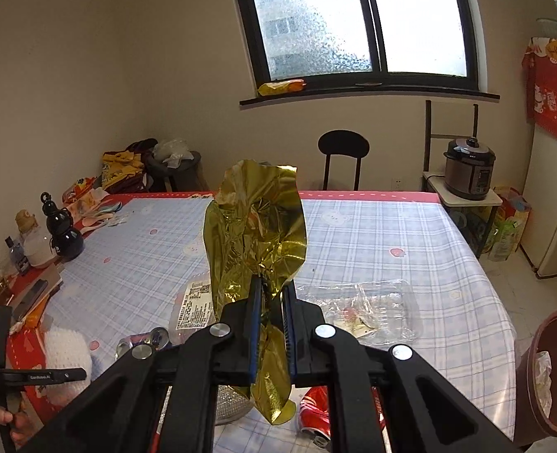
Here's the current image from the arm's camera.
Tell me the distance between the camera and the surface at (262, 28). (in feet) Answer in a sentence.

From where the picture was taken, the surface at (262, 28) is about 4 feet away.

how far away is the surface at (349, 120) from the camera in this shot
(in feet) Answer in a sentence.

The camera sees the surface at (349, 120) at a depth of 4 feet.

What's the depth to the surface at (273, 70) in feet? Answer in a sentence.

The surface at (273, 70) sits 4 feet from the camera.

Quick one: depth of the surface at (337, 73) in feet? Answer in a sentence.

From where the picture was taken, the surface at (337, 73) is about 4 feet away.

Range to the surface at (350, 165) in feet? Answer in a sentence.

As far as I can tell, the surface at (350, 165) is 5 feet from the camera.

